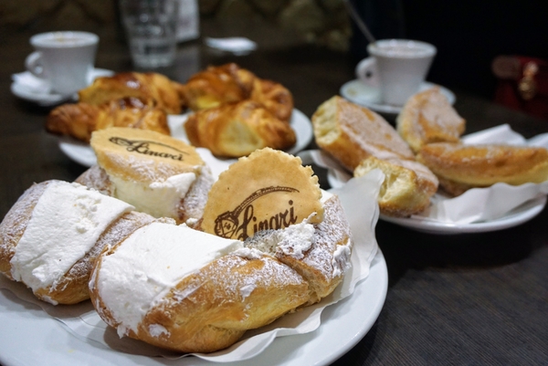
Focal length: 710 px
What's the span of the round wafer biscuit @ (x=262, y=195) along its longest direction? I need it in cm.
About 6.5 cm.
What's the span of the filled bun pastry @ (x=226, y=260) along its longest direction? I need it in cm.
About 13.0 cm.
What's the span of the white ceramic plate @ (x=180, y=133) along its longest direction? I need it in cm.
About 21.3 cm.
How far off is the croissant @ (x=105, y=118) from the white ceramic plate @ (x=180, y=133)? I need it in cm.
About 6.4 cm.
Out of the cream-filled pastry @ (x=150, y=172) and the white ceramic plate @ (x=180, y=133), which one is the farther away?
The white ceramic plate.
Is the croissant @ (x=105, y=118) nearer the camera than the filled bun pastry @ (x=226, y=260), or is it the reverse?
The filled bun pastry.
